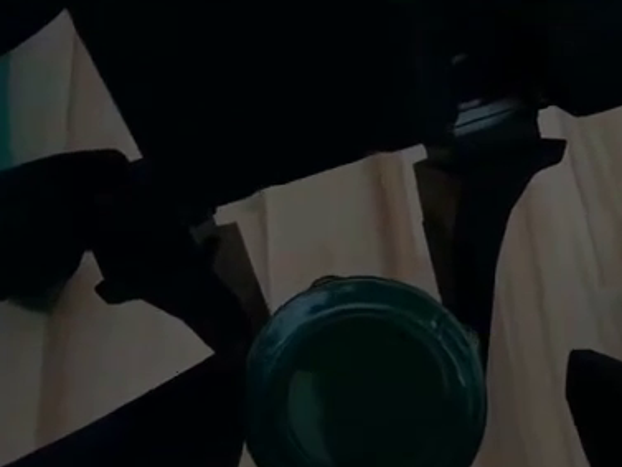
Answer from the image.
the green lid near column 368, row 400 sideways distance from gripper: left: 1.0 cm
